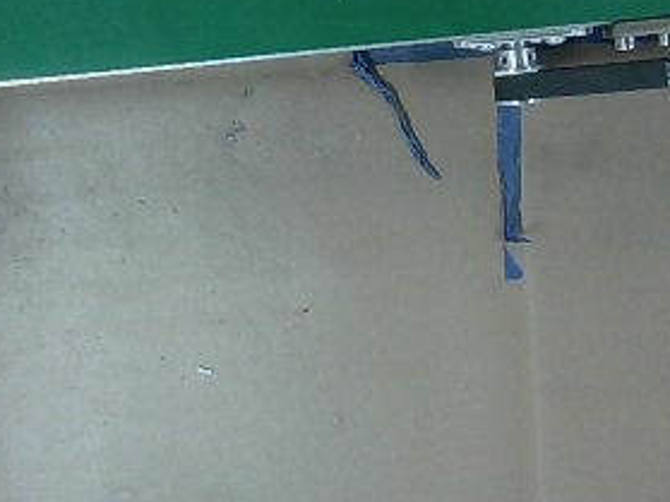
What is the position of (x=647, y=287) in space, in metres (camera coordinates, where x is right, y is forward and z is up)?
(0.134, 0.478, -0.015)

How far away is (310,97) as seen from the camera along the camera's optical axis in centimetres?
47.6

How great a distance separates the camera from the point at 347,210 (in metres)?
0.484

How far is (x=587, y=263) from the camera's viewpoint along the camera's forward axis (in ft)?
1.568

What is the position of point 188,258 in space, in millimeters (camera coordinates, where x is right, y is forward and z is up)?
(-64, 494, -3)

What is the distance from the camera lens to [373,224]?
0.484 m

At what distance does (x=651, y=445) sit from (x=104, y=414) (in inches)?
9.59

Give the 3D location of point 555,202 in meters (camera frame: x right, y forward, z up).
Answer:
(0.094, 0.475, 0.021)

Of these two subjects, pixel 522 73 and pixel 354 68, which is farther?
pixel 354 68

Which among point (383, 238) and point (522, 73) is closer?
point (522, 73)

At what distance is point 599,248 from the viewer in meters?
0.476

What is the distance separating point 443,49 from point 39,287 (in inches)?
8.15

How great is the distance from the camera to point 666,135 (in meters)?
0.465

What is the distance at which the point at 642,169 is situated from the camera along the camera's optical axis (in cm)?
46.9

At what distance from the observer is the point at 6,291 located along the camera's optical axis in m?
0.504

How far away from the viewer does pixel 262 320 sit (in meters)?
0.496

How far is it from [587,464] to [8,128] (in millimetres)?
294

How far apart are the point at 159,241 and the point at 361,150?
9.8 cm

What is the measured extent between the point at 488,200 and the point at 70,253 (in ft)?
0.609

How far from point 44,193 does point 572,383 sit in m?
0.246
